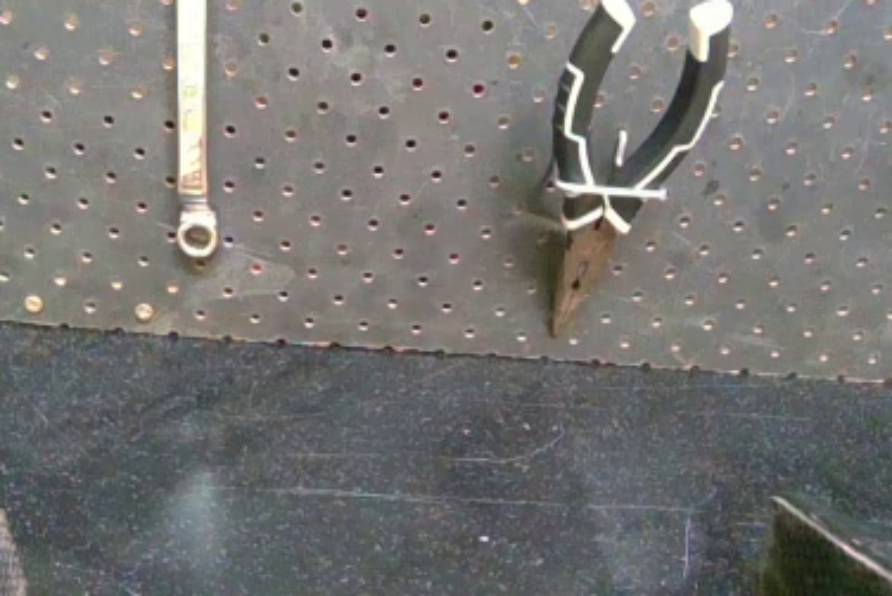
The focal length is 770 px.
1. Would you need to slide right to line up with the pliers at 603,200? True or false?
True
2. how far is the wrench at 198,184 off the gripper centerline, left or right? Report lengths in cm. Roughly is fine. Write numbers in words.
Nine centimetres left
